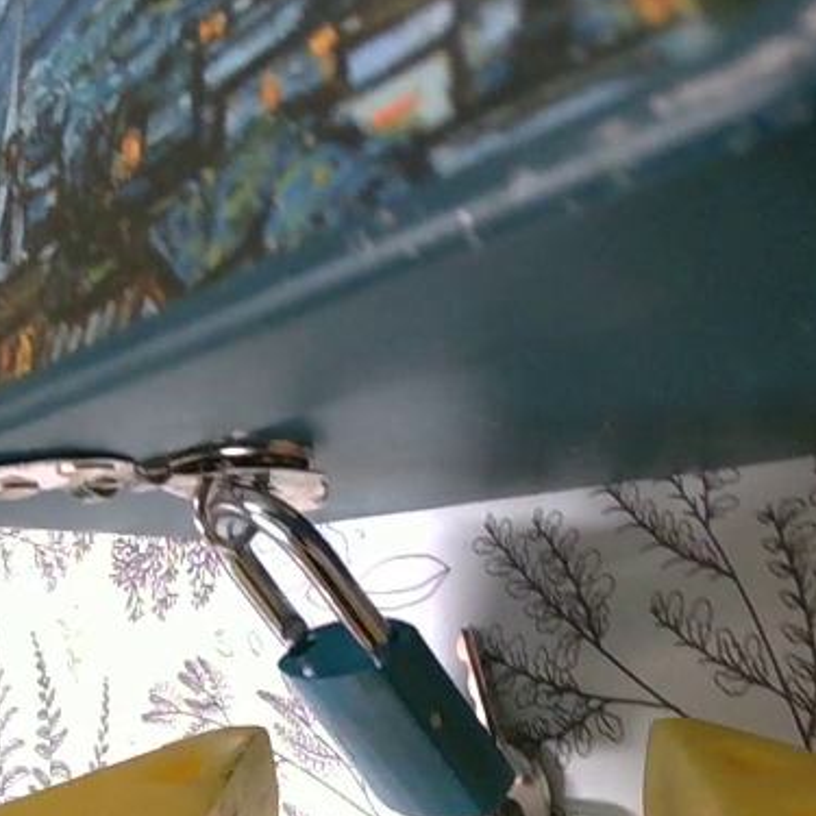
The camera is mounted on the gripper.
Scanning the photo from top to bottom, which of the padlock near (392, 719) or the hasp near (140, 473) would you reach last?

the padlock

If a gripper meant to grasp the rightmost of the padlock near (392, 719) or the hasp near (140, 473) in the image slipped onto the other one, which did it end up grasping?

the hasp

If the hasp near (140, 473) drifted to the right in the image and the padlock near (392, 719) didn't move, would the two get closer horizontally?

yes

